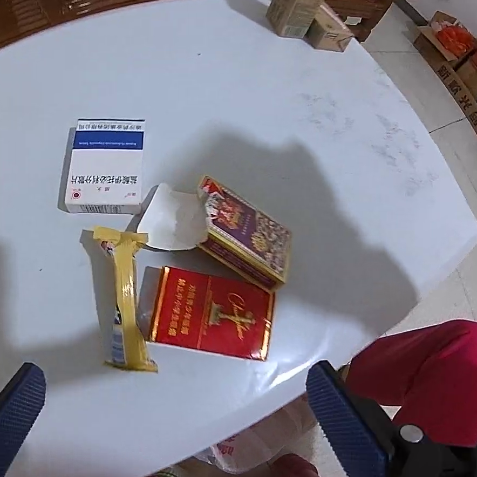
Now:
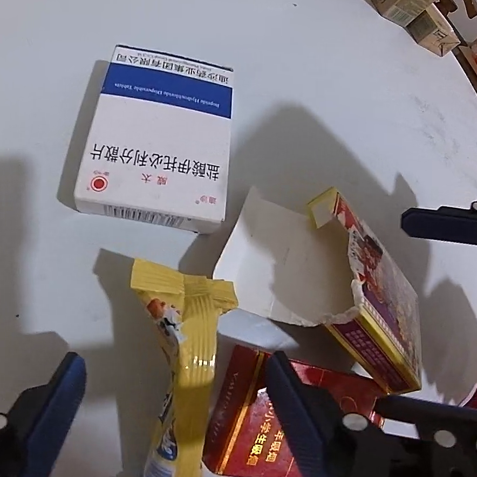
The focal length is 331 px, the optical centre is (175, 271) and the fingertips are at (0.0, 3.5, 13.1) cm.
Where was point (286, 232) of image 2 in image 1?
[183, 205]
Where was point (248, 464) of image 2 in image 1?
[170, 334]
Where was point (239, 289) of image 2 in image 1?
[152, 237]
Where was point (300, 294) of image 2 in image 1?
[189, 235]
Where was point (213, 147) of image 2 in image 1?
[133, 167]
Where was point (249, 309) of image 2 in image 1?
[158, 247]
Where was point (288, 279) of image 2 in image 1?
[183, 228]
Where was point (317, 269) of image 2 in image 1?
[199, 221]
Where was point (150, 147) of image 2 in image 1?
[100, 173]
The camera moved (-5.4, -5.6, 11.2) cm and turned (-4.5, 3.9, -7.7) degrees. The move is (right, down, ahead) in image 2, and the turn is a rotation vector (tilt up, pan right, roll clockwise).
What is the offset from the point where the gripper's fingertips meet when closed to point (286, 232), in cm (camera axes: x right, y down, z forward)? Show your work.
Same point in image 1: (183, 205)
Lens distortion: small
Without the rotation = (183, 205) rotated by (4.5, -3.9, 7.7) degrees = (171, 178)
Disparity in x = 171 − 286 = -115 px
Pixels from centre = 171 − 175 = -4 px
Depth = (focal length × move right − pixels from centre × move ahead) / disparity = (331 × (-5.4) − (-4) × 11.2) / (-115) = (-1787.4 − (-44.8)) / (-115) = -1742.6 / (-115) = 15.2 cm
Right of the camera ≈ 5.3 cm
Down from the camera ≈ -1.9 cm
From the fingertips = (right, down, depth) − fingertips = (5.3, -1.9, 15.2) − (0.0, 3.5, 13.1) = (5.3, -5.4, 2.1) cm
If I closed now, would that point be between the fingertips? no
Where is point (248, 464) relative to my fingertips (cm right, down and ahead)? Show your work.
Same point in image 1: (170, 334)
Lens distortion: too large to triangulate
Depth ≈ 11.8 cm
Right of the camera ≈ 3.0 cm
Down from the camera ≈ 8.0 cm
From the fingertips = (right, down, depth) − fingertips = (3.0, 8.0, 11.8) − (0.0, 3.5, 13.1) = (3.0, 4.5, -1.3) cm
If I closed now, would that point be between the fingertips? no
